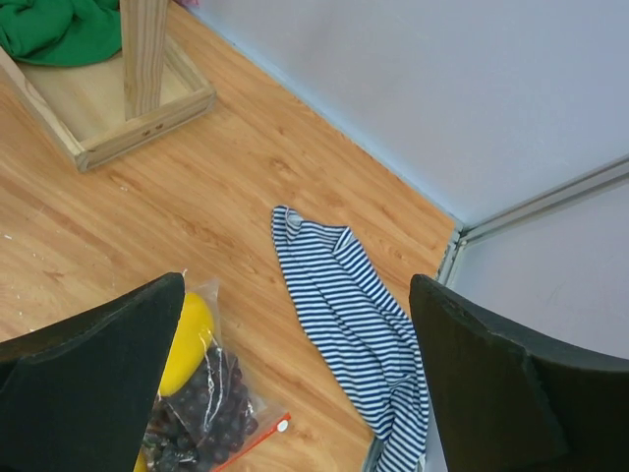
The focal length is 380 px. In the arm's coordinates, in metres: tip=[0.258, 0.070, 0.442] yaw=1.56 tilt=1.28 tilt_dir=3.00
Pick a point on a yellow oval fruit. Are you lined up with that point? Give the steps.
Yellow oval fruit: at (195, 328)
Where the gripper would land if it went straight down: (189, 351)
Gap right in the image ≈ 0.004 m
Gap up in the image ≈ 0.026 m
Image right, in the arm's axes = (cos(yaw), sin(yaw)) = (cos(1.56), sin(1.56)) = (0.011, 1.000)
Image up, in the arm's axes = (-sin(yaw), cos(yaw)) = (-1.000, 0.011)
Move = gap right × image right + gap up × image up = 0.004 × (0.011, 1.000) + 0.026 × (-1.000, 0.011) = (-0.026, 0.004) m
New position = tip + move = (0.258, 0.070) + (-0.026, 0.004) = (0.232, 0.074) m
Length of the move = √((-0.026)² + 0.004²) = 0.026 m
Lined up (within 0.02 m)? 0.026 ≥ 0.02, so no
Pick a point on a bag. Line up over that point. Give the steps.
Bag: at (206, 423)
Where the gripper would land if it went straight down: (189, 351)
Gap right in the image ≈ 0.030 m
Gap up in the image ≈ -0.076 m
Image right, in the arm's axes = (cos(yaw), sin(yaw)) = (cos(1.56), sin(1.56)) = (0.011, 1.000)
Image up, in the arm's axes = (-sin(yaw), cos(yaw)) = (-1.000, 0.011)
Move = gap right × image right + gap up × image up = 0.030 × (0.011, 1.000) + (-0.076) × (-1.000, 0.011) = (0.076, 0.029) m
New position = tip + move = (0.258, 0.070) + (0.076, 0.029) = (0.334, 0.099) m
Length of the move = √(0.076² + 0.029²) = 0.081 m
Lined up before the move (within 0.02 m)? 0.081 ≥ 0.02, so no
